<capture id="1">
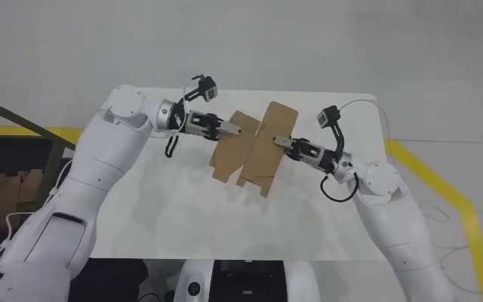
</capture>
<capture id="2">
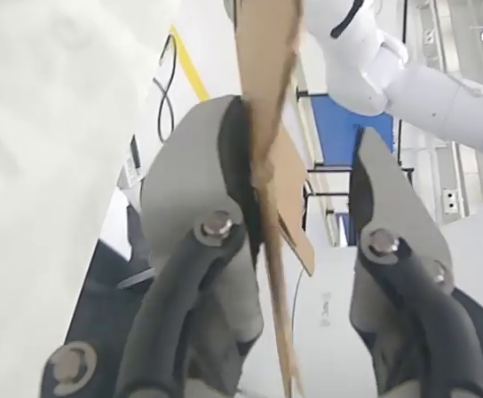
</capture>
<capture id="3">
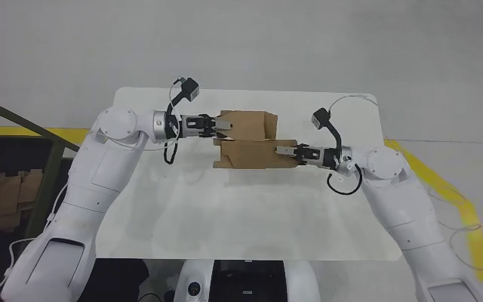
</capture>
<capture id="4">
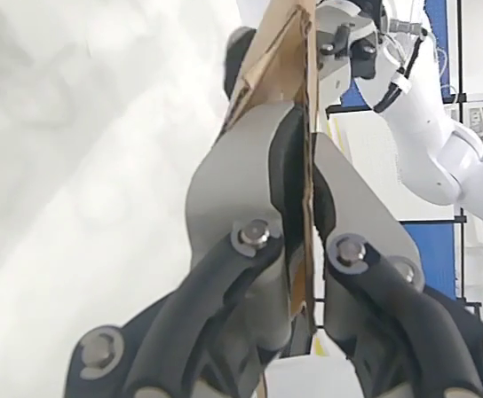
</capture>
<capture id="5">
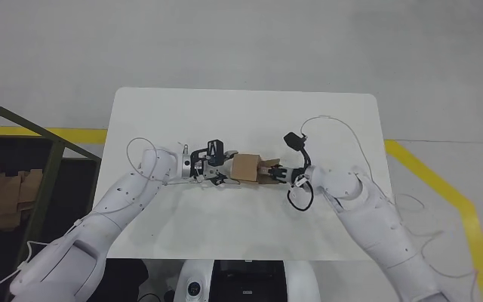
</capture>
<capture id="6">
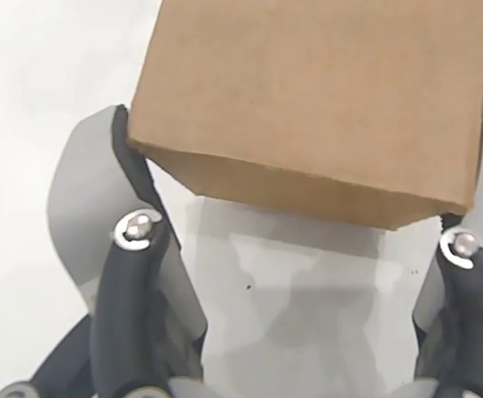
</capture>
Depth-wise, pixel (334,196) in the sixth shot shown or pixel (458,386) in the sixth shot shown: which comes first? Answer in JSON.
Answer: {"estimate": "pixel (458,386) in the sixth shot shown"}
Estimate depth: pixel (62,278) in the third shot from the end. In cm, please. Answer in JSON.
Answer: {"estimate_cm": 36.2}
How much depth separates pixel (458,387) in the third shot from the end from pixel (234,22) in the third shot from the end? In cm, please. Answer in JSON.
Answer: {"estimate_cm": 58.9}
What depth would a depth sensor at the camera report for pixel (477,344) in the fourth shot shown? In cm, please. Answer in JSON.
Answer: {"estimate_cm": 7.2}
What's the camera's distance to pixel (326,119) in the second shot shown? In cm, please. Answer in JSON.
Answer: {"estimate_cm": 421.7}
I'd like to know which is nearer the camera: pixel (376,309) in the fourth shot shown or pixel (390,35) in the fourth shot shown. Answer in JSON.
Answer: {"estimate": "pixel (376,309) in the fourth shot shown"}
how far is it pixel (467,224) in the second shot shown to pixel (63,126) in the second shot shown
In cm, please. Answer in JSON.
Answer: {"estimate_cm": 44.2}
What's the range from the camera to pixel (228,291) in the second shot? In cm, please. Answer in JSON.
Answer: {"estimate_cm": 9.0}
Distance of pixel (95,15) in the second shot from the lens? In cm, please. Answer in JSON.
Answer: {"estimate_cm": 46.2}
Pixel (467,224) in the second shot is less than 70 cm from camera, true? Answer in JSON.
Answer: {"estimate": true}
